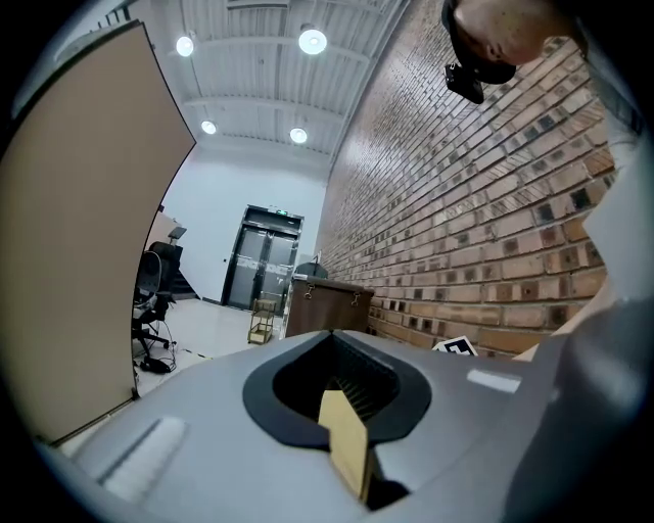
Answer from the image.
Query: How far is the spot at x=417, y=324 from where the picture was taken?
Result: 0.55m
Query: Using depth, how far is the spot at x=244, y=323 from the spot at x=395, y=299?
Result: 3.40m
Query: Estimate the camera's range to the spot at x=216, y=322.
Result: 2.50m
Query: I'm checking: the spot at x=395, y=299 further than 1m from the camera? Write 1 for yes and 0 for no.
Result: 0
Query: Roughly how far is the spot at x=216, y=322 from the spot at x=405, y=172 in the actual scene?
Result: 3.60m
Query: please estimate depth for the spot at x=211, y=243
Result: 4.08m
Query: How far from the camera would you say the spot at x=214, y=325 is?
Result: 2.31m
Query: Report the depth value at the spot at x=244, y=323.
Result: 3.04m
